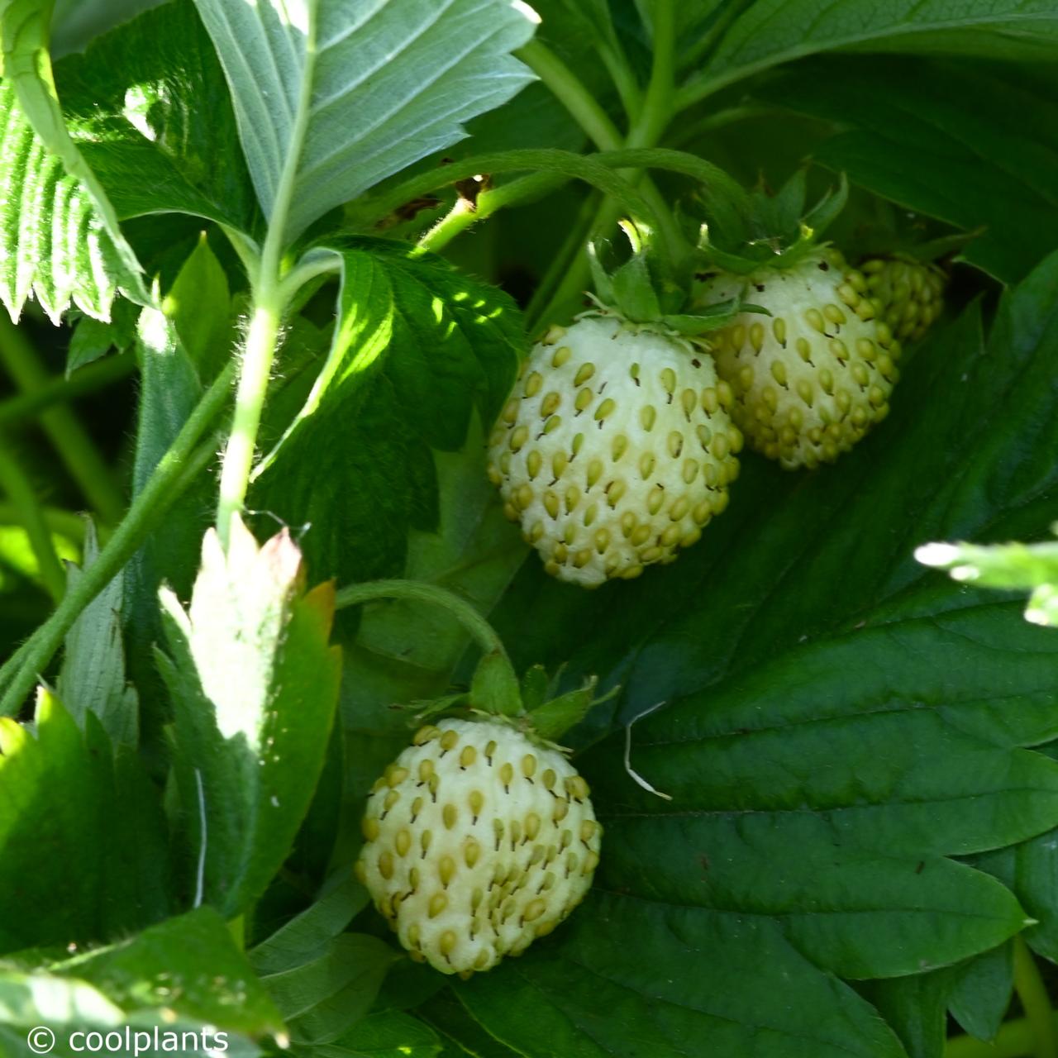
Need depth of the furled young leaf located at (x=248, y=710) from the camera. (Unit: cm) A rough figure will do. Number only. 13
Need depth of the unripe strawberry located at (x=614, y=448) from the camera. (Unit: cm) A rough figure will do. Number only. 15
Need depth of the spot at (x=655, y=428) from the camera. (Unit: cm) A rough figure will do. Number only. 15
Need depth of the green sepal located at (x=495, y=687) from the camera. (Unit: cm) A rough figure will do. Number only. 15
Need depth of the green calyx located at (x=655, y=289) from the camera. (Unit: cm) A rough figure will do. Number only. 15
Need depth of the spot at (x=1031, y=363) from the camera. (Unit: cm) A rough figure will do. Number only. 16
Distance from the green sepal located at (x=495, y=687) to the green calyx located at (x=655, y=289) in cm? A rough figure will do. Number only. 3
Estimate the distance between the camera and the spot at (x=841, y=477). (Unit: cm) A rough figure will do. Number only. 17
